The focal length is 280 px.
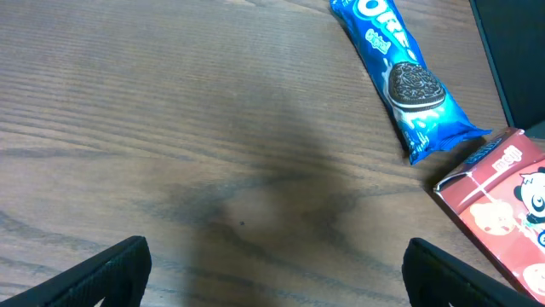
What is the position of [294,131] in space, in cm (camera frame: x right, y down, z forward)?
(1.6, -1.8, 22.6)

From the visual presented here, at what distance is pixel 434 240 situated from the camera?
19.6cm

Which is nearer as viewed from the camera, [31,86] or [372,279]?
[372,279]

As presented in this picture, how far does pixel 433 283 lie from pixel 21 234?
9.36 inches

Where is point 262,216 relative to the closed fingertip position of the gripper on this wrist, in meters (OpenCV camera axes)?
(-0.007, 0.010, 0.101)

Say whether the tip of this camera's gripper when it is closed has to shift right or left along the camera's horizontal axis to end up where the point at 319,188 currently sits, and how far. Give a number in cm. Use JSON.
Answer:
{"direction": "right", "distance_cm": 3.5}

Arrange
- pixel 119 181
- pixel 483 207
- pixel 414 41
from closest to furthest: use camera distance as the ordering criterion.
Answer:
pixel 483 207 < pixel 119 181 < pixel 414 41

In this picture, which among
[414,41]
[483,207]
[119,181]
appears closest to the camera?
[483,207]

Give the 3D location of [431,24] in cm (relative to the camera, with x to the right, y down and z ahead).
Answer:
(16.6, -13.7, 29.0)

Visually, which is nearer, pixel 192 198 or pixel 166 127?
pixel 192 198

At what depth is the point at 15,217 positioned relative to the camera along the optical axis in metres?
0.186

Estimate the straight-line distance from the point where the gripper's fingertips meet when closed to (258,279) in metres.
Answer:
0.097

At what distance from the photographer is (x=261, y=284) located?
178 mm

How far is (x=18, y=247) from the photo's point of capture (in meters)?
0.179

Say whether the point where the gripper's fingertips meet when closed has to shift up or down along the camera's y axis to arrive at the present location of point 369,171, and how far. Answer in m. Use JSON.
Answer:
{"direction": "up", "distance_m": 0.020}

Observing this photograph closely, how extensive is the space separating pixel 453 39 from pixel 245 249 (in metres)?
0.290

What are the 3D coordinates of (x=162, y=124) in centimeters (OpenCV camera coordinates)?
(-9.0, -2.4, 22.2)

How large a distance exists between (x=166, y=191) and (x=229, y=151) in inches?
2.14

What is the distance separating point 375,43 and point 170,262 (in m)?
0.230

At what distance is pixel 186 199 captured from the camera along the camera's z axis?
0.198 metres

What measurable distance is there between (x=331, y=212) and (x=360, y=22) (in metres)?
0.168

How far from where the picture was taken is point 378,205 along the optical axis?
0.204 metres

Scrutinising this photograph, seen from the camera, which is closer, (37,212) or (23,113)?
(37,212)

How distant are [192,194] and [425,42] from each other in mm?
268

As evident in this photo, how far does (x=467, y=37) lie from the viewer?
0.284 metres

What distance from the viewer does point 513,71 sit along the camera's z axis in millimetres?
246

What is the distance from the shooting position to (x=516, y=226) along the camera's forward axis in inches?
6.60
